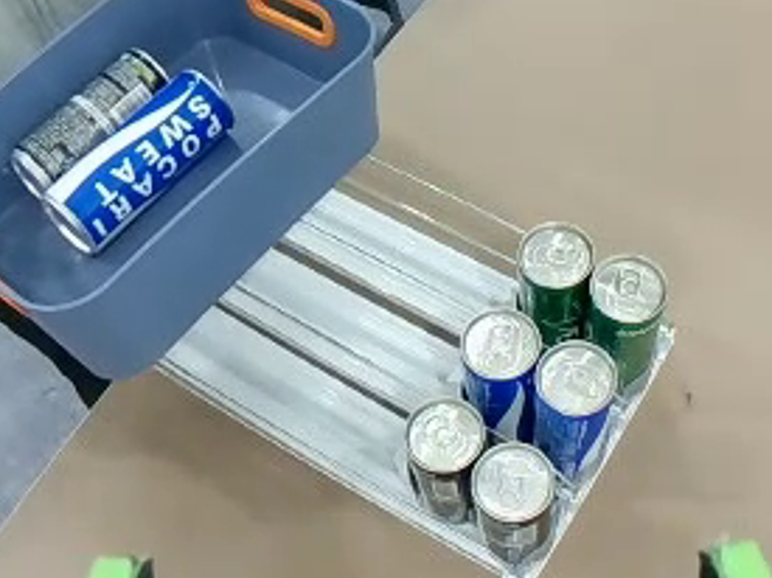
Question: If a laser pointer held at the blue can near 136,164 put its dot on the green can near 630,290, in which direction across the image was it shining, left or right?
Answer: Right

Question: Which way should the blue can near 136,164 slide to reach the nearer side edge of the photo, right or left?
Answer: Left

